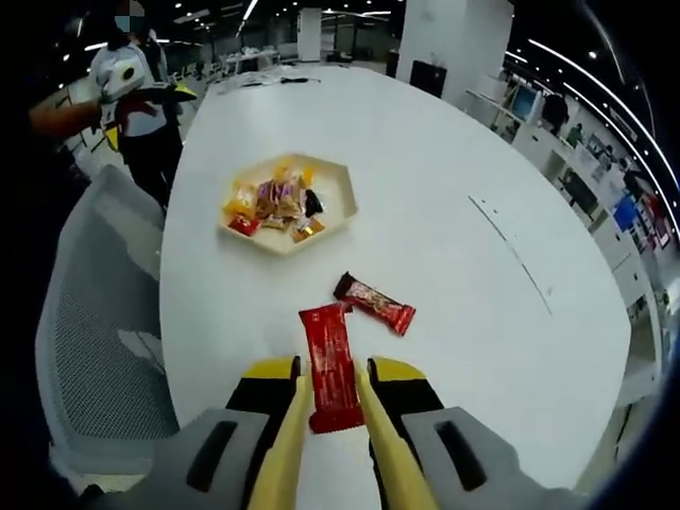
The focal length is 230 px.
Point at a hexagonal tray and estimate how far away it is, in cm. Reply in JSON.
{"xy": [332, 185], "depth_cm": 36.5}
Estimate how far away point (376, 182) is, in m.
0.391
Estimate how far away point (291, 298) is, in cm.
26.0
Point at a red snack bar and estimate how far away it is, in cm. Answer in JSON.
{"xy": [395, 313], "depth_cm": 24.4}
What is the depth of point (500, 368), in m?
0.211
